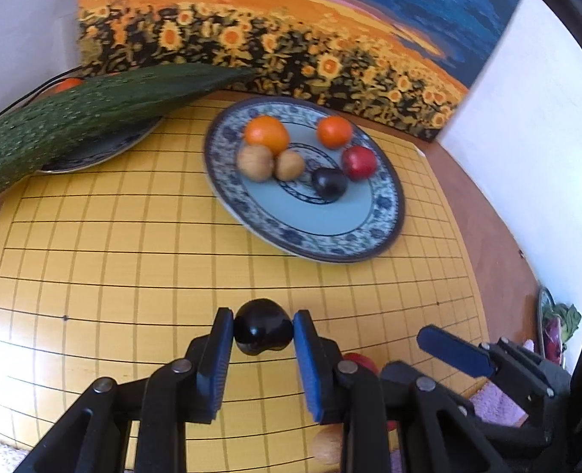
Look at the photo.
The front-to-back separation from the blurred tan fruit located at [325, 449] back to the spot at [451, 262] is 5.2 inches.
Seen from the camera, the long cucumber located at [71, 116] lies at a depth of 4.5 inches.
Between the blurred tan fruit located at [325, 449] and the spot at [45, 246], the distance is 8.5 inches.
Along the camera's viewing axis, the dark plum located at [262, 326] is 4.4 inches out.
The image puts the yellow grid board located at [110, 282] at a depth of 5.0 inches.
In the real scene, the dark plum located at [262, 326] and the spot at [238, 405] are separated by 2.2 inches, point to point.
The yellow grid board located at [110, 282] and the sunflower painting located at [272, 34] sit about 10.4 inches from each other.
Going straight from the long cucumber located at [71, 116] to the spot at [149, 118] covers 2.5 inches.
